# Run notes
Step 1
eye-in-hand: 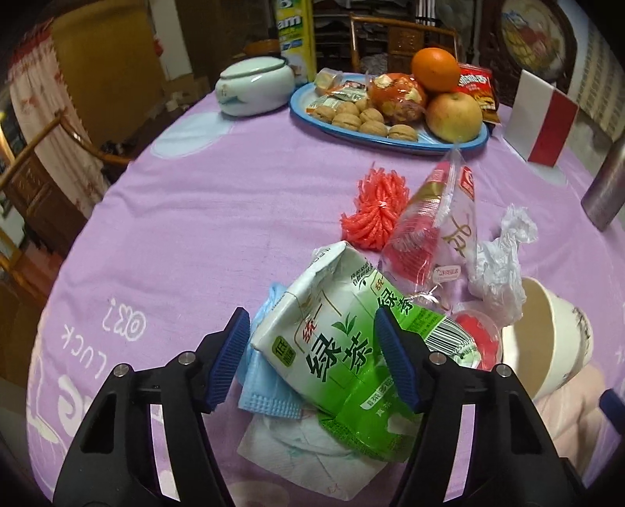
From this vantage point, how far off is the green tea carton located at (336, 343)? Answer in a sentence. I'd say 10.4cm.
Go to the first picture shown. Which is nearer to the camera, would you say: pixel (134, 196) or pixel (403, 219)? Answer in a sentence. The closer one is pixel (403, 219).
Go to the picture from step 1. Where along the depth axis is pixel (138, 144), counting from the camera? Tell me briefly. Somewhere near 121.3cm.
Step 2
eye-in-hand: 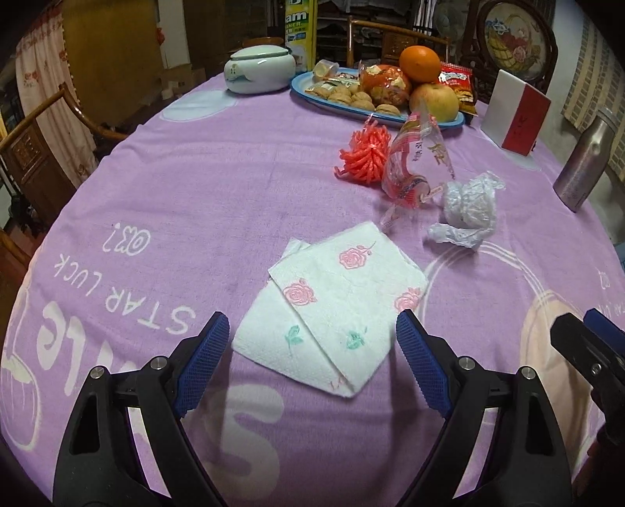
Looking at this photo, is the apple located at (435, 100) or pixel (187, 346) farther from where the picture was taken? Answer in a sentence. The farther one is the apple located at (435, 100).
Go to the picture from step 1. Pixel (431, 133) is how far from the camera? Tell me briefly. Somewhere near 28.4cm.
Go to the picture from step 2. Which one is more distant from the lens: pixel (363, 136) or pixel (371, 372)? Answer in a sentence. Pixel (363, 136) sits farther back.
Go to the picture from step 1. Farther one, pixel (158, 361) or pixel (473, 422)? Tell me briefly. Farther: pixel (158, 361)
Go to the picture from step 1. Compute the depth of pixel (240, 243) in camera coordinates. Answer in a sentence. Pixel (240, 243) sits about 19.0cm away.
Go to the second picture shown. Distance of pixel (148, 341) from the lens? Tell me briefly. 11.9cm from the camera.
